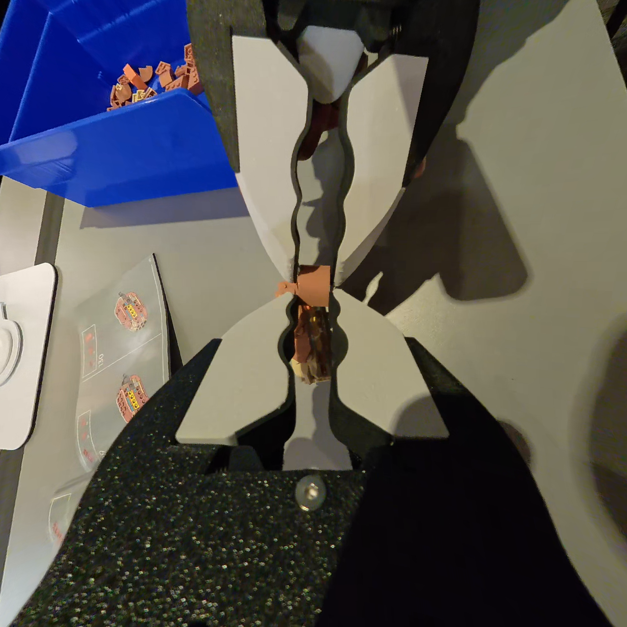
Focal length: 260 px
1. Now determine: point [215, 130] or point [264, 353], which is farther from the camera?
Point [215, 130]
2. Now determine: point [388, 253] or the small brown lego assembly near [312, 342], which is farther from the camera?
Point [388, 253]
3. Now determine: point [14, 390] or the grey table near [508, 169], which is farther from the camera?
Point [14, 390]
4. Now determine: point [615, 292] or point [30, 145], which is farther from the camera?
Point [30, 145]
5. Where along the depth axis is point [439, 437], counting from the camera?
About 6.3 centimeters
